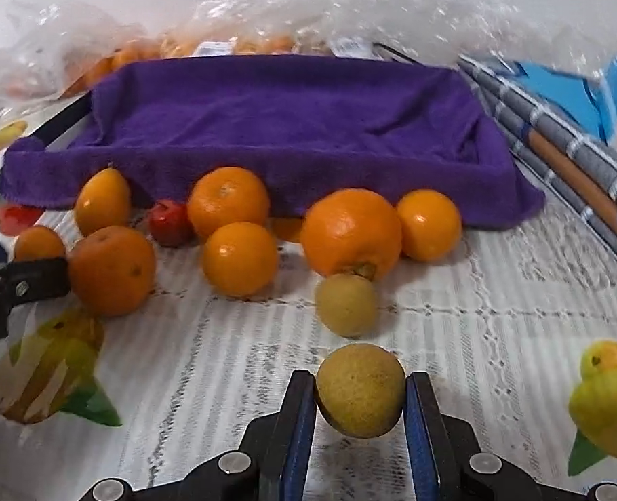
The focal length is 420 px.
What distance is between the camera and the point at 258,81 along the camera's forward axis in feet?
1.234

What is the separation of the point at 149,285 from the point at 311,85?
27.1 cm

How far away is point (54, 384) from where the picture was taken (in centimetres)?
14.3

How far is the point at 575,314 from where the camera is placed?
16.9 centimetres

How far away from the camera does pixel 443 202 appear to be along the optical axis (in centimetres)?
19.0

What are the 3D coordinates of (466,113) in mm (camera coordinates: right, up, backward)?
(111, 100, -273)

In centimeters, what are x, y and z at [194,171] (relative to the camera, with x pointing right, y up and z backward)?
(-6.2, 4.3, -21.8)

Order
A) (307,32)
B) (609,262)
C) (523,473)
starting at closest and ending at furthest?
(523,473)
(609,262)
(307,32)

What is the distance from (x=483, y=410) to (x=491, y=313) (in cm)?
5.1

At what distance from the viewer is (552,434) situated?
123 mm

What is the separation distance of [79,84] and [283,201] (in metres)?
0.374

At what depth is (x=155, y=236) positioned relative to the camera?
207 mm

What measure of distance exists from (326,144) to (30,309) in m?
0.215

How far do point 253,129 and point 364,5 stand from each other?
255mm

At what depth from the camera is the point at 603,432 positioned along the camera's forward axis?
0.120 metres

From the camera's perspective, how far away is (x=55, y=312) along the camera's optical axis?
17.6cm

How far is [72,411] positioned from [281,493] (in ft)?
0.360

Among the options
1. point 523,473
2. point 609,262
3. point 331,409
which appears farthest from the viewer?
point 609,262

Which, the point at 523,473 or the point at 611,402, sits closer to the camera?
the point at 523,473

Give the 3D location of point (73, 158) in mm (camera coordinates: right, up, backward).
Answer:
(-145, 57, -223)

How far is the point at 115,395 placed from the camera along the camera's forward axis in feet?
0.467

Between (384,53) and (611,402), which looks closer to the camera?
(611,402)

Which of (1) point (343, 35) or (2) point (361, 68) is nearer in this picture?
(2) point (361, 68)
